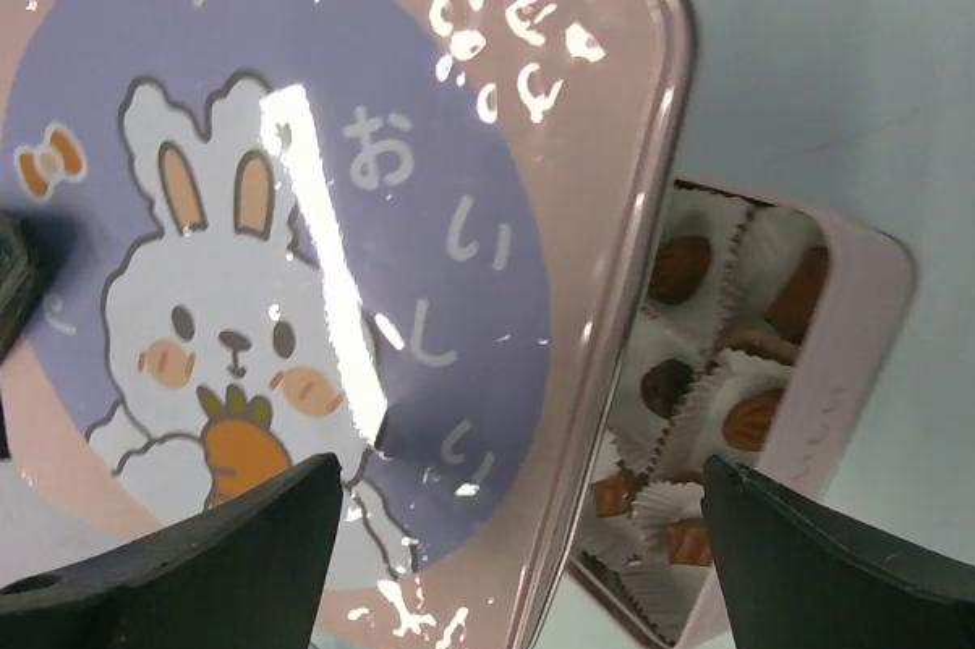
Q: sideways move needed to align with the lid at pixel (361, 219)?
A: Left by 3.5 centimeters
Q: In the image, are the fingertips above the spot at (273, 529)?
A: Yes
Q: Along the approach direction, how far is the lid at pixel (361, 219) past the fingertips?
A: Approx. 3.6 centimeters
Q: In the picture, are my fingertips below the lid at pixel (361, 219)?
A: Yes
